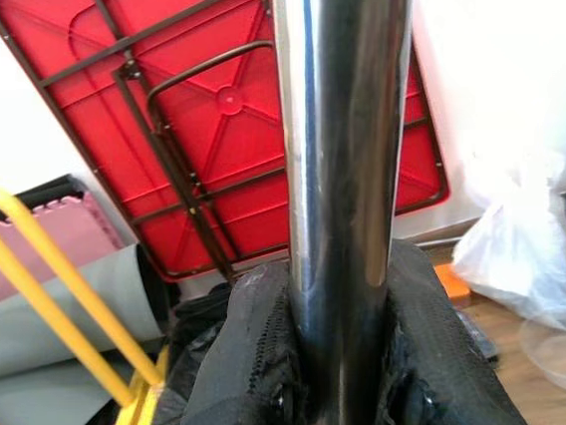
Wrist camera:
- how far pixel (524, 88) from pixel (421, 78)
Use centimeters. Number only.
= 27.2
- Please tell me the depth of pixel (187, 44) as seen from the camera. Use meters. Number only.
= 0.912
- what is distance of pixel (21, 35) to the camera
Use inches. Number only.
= 37.1
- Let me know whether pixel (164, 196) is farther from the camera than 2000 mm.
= no
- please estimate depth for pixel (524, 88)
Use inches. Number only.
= 37.4
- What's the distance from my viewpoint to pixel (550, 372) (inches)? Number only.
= 29.8
